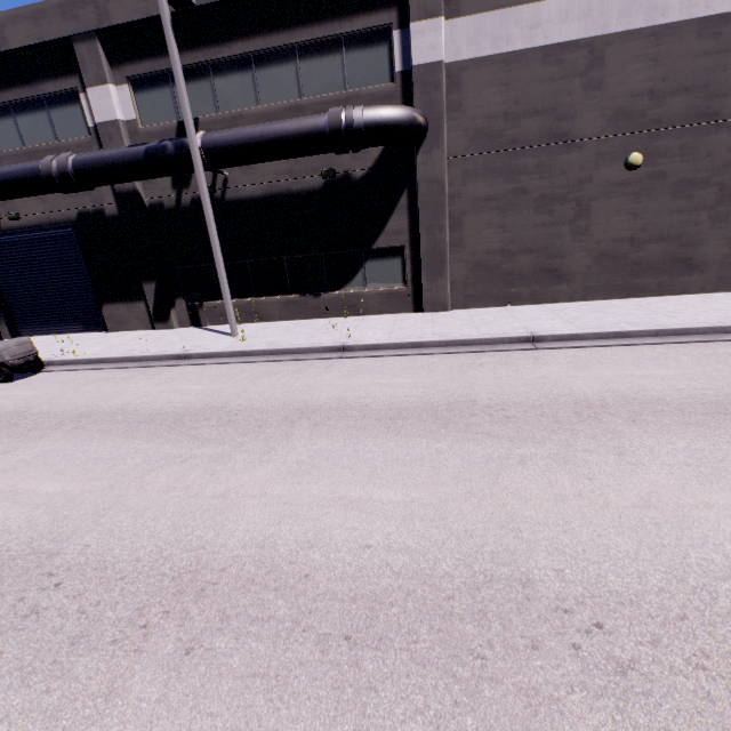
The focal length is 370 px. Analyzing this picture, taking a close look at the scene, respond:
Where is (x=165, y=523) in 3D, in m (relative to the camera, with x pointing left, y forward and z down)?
(2.41, 4.40, 1.91)

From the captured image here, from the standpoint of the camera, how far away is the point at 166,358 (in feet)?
36.9

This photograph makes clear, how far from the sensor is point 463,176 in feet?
39.0

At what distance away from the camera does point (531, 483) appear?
445 centimetres

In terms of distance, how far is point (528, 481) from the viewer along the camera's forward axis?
450 cm

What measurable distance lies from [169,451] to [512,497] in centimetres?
527

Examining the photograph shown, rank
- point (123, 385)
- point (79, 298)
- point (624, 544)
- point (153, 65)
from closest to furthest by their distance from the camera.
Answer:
point (624, 544) → point (123, 385) → point (153, 65) → point (79, 298)

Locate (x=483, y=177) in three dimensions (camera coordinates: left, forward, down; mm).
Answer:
(-3816, 11797, -6064)

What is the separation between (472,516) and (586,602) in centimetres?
124

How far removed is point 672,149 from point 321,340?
11.9 metres

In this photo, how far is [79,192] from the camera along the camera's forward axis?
1398 cm

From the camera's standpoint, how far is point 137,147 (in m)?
11.8

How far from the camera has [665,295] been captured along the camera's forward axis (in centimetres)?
1215

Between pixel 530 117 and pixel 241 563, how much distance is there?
1358 centimetres

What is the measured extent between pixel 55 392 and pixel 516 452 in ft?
36.8

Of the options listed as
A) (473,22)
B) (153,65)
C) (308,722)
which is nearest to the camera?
(308,722)

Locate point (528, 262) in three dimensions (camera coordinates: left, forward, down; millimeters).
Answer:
(-5539, 12438, -3517)

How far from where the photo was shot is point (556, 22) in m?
10.3

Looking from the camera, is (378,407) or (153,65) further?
(153,65)

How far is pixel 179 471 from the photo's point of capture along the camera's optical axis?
17.9 ft

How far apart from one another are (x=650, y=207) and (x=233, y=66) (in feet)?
46.1

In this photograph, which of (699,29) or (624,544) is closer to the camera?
(624,544)
